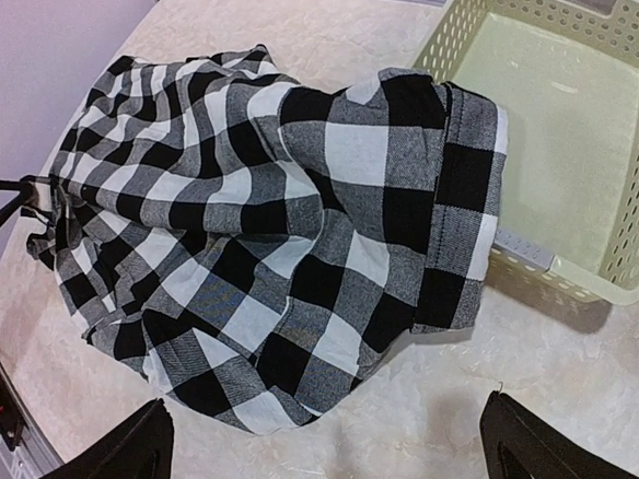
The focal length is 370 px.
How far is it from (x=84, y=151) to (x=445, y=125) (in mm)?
443

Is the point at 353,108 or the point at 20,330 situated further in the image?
the point at 20,330

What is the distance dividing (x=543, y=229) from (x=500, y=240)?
0.333 ft

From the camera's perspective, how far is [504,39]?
324 millimetres

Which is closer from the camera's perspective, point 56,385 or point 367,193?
point 367,193

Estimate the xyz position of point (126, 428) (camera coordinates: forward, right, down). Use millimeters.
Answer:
(74, -47, 46)

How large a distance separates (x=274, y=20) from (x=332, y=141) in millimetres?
322

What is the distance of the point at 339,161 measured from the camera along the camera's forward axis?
230mm

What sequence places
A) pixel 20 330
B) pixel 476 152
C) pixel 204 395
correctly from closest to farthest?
pixel 476 152 < pixel 204 395 < pixel 20 330

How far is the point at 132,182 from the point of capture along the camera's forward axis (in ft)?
1.20

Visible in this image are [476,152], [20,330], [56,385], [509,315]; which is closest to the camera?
[476,152]

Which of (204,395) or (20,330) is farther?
(20,330)

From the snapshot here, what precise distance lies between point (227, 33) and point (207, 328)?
400 mm

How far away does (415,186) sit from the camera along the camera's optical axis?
8.41 inches

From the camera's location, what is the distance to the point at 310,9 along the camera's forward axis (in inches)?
16.82

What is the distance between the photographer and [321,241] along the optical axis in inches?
11.33

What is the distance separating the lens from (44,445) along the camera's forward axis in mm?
350

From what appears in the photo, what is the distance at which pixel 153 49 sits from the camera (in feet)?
1.69

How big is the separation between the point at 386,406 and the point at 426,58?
0.27 meters

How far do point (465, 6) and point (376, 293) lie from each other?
0.905 ft

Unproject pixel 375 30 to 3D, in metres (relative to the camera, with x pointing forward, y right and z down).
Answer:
(0.381, 0.065, -0.242)

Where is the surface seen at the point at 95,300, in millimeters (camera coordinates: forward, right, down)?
(365, -252, 69)

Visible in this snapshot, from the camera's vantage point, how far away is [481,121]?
20.0 cm
